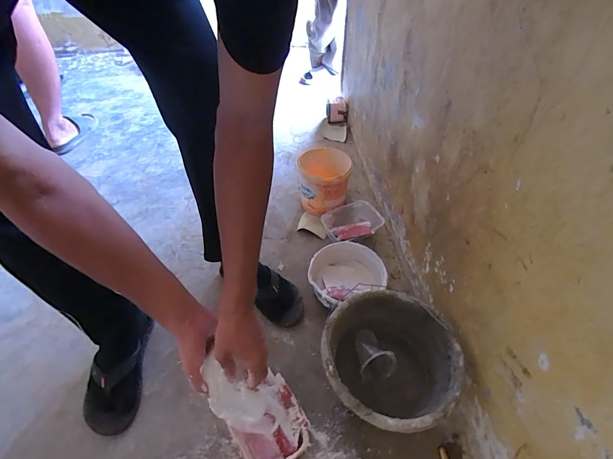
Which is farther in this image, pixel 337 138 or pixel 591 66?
pixel 337 138

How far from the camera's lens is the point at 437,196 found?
26.73 inches

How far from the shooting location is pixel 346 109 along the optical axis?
4.644ft

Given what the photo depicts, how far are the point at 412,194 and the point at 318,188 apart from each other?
0.905ft

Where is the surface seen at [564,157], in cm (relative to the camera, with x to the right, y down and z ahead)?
(29.3, -8.2, 36.7)

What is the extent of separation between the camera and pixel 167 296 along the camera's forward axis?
0.44 m

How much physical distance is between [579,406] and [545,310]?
11.3 cm

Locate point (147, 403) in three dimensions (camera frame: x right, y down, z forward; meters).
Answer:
(-0.337, 0.368, 0.683)

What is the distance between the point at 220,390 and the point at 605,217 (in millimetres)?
538

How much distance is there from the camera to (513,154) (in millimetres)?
449

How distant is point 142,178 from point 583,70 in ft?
4.02

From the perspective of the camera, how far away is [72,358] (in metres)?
0.73

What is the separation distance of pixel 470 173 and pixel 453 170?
5.9cm

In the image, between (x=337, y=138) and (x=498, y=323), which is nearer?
(x=498, y=323)

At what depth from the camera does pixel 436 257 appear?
27.53 inches

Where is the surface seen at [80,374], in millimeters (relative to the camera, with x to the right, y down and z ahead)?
(-497, 319, 708)

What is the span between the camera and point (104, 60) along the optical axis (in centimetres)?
198.9

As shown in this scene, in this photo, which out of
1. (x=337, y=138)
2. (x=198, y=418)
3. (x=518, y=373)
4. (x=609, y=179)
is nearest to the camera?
(x=609, y=179)

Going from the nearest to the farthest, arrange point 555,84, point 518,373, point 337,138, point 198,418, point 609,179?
1. point 609,179
2. point 555,84
3. point 518,373
4. point 198,418
5. point 337,138

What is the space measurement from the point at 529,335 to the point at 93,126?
1677mm

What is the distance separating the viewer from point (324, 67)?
5.480ft

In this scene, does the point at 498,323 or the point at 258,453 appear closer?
the point at 498,323

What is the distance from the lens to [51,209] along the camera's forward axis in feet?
1.08
